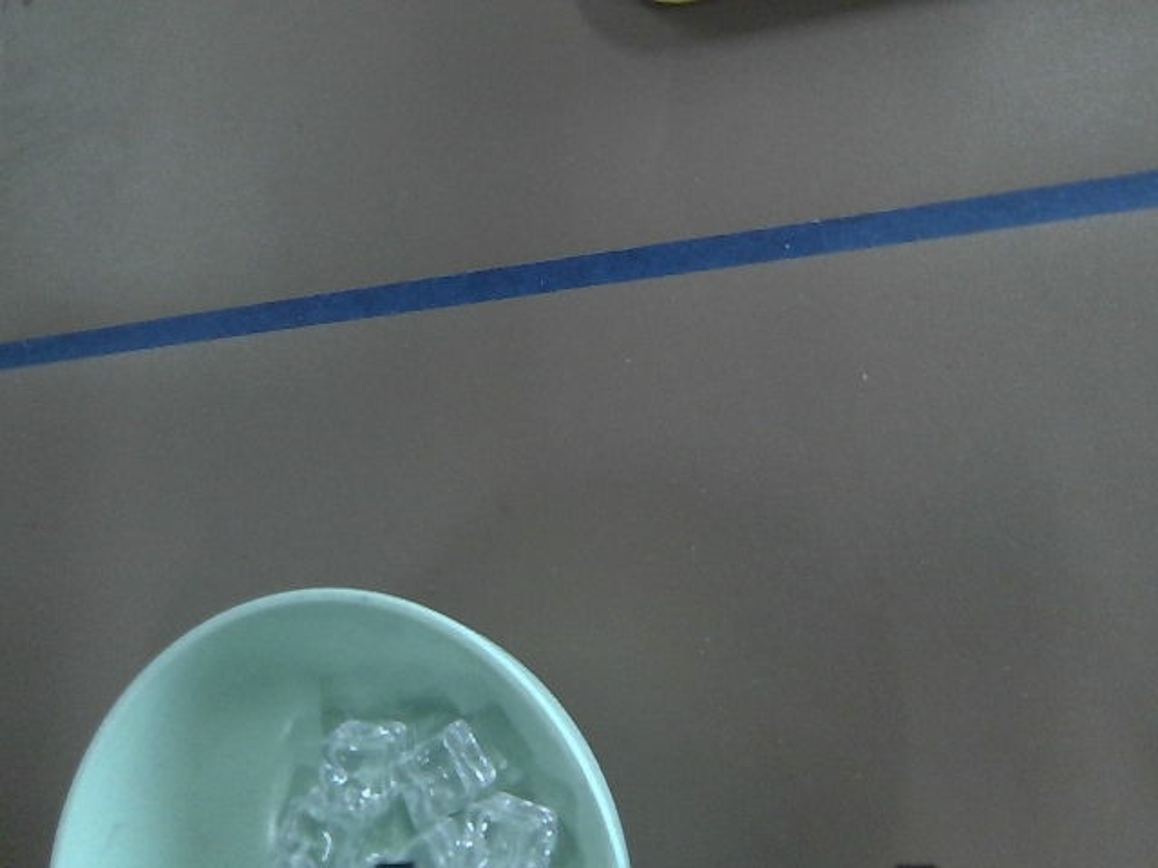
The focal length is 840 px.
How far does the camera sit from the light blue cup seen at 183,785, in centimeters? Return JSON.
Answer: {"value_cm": 21.4}
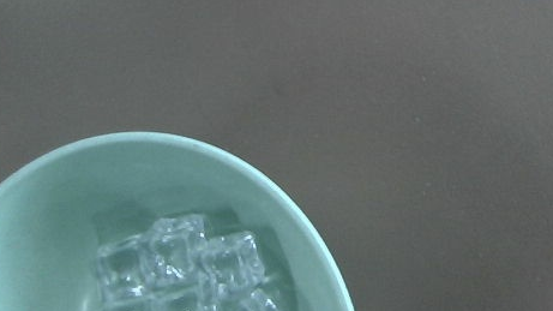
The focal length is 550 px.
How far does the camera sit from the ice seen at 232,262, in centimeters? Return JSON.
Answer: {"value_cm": 20.2}
